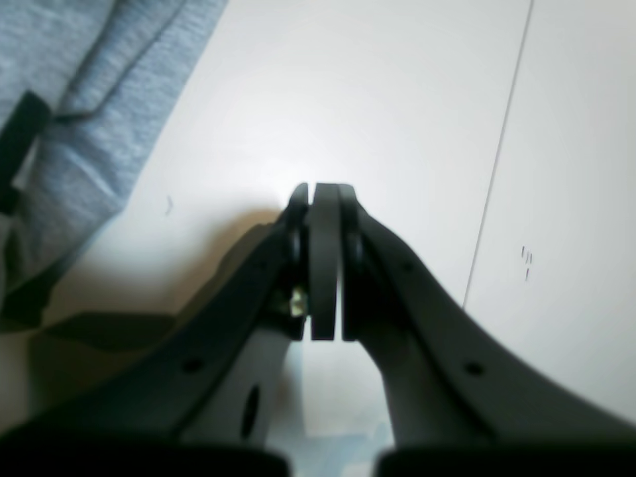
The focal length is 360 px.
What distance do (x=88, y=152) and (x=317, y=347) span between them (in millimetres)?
113

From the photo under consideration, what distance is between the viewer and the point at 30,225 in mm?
116

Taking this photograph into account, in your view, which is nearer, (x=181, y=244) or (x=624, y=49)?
(x=181, y=244)

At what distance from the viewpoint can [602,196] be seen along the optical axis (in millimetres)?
211

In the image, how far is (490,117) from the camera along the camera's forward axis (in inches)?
7.12

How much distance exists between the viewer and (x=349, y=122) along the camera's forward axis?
0.513 feet

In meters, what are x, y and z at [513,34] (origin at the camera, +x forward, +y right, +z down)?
(0.183, 0.101, -0.106)

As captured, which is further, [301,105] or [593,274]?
[593,274]

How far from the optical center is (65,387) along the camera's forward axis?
12.8 cm

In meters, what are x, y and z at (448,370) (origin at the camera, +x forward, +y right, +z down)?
(0.055, 0.020, 0.020)

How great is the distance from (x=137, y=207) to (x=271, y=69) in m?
0.07

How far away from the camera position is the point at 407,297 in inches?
2.80

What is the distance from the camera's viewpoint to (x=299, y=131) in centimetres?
14.9

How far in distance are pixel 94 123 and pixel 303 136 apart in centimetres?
7.3

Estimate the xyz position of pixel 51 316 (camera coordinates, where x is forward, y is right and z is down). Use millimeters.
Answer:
(126, -90, 26)

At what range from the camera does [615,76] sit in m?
0.21

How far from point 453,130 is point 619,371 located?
197mm

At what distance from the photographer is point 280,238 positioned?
0.301 feet

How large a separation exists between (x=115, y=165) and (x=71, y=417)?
9.7 cm

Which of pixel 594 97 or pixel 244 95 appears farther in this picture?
pixel 594 97
